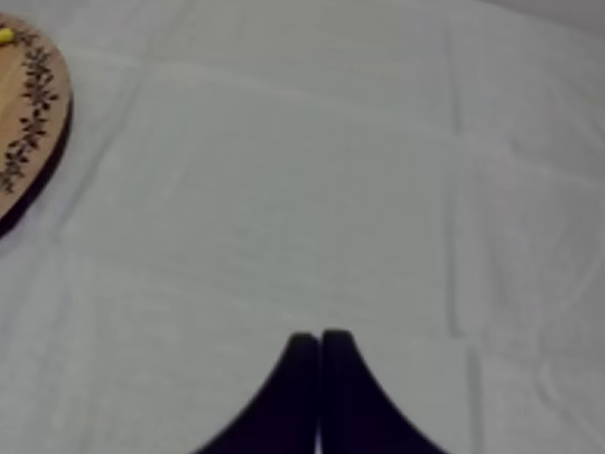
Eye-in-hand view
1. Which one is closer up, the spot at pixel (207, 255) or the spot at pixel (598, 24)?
The spot at pixel (207, 255)
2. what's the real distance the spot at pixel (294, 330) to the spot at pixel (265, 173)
Approximately 4.4 inches
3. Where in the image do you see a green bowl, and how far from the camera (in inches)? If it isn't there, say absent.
absent
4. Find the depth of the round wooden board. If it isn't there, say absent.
Approximately 13.2 inches
